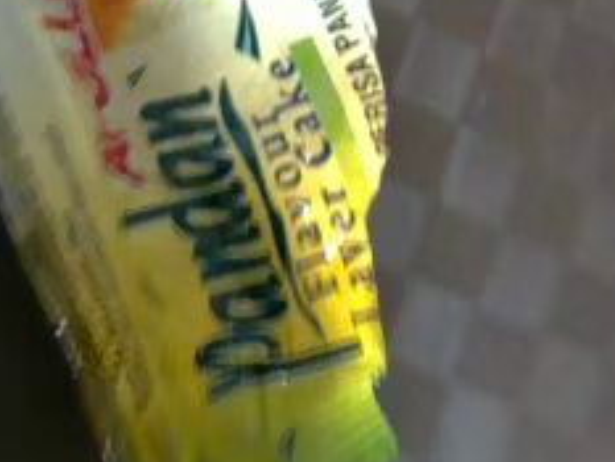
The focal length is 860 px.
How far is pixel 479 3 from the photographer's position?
0.455 ft

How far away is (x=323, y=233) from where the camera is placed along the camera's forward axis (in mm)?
104

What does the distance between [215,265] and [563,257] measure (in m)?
0.066

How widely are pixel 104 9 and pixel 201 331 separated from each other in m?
0.038

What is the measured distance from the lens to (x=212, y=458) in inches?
3.83

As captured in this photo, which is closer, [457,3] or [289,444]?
[289,444]

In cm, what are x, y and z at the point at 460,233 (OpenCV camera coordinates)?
(2.2, 0.0, 13.5)

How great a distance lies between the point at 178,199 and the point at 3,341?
33 mm

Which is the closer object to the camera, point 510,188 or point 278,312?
point 278,312

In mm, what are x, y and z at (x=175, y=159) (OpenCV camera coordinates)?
(-15, -8, 96)

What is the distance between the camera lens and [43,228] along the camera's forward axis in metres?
0.091

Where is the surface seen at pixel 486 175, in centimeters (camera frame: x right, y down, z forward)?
(2.6, -0.8, 13.7)

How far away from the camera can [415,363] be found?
0.429 ft

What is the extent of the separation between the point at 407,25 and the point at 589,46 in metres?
0.032

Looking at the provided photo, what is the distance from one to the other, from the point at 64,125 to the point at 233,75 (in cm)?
2.0

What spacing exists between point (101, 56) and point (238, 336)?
35 mm

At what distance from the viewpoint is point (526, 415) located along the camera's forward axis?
13.7cm

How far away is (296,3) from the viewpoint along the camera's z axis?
0.336ft

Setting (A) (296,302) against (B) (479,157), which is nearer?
(A) (296,302)

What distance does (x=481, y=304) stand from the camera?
0.445 ft

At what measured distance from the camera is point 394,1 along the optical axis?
0.438ft
